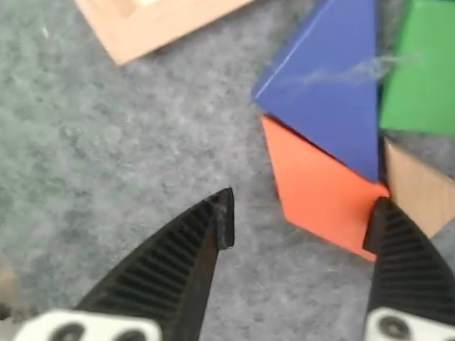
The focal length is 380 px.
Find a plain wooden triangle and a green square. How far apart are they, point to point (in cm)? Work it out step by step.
Plain wooden triangle: at (422, 192), depth ≈ 11.4 cm
Green square: at (450, 66), depth ≈ 9.7 cm
Difference across the image ≈ 3.5 cm
Depth difference = 11.4 - 9.7 = 1.7 cm
Distance = √(difference across the image² + depth difference²) = √(3.5² + 1.7²) = 3.9 cm
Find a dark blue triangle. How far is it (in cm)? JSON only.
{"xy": [329, 101], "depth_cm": 10.3}
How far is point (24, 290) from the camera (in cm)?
15.4
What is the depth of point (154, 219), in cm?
13.5
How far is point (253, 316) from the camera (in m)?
0.15
